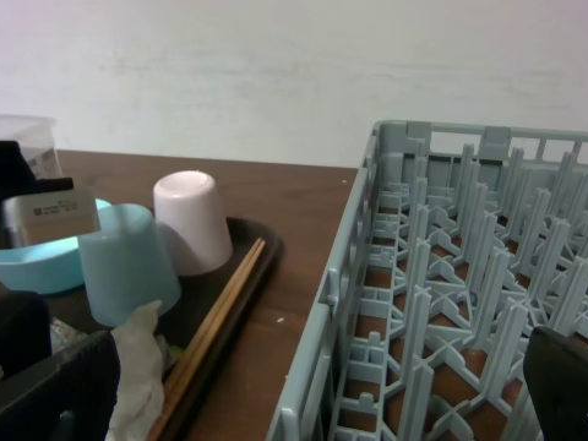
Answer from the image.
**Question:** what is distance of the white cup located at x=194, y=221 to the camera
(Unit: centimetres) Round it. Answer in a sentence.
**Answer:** The range from the camera to the white cup located at x=194, y=221 is 37 centimetres.

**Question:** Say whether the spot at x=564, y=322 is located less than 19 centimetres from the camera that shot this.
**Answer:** No.

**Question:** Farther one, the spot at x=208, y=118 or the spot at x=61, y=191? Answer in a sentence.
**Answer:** Comparing the spot at x=61, y=191 and the spot at x=208, y=118, the more distant object is the spot at x=208, y=118.

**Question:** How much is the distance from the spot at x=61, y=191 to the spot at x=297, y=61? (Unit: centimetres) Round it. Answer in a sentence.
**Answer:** Taking depth into account, the spot at x=61, y=191 and the spot at x=297, y=61 are 43 centimetres apart.

